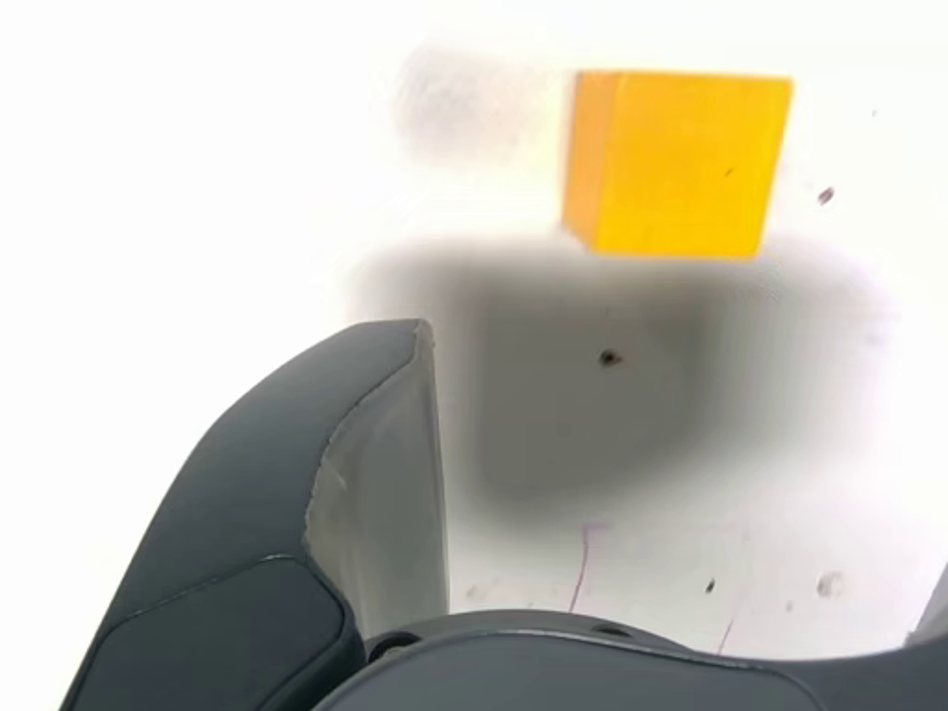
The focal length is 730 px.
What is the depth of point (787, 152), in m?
0.203
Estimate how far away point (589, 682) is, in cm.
5.9
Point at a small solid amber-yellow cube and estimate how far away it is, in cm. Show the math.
Pixel: (673, 152)
Opposite edges: (671, 255), (682, 74)
Size in the image = √((682 - 671)² + (255 - 74)²) = 181 px
True size ≈ 4.0 cm
Distance from the camera = focal length × true size / size in the image = 730 × 4.0 / 181 = 16.1 cm
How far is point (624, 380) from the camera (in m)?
0.230
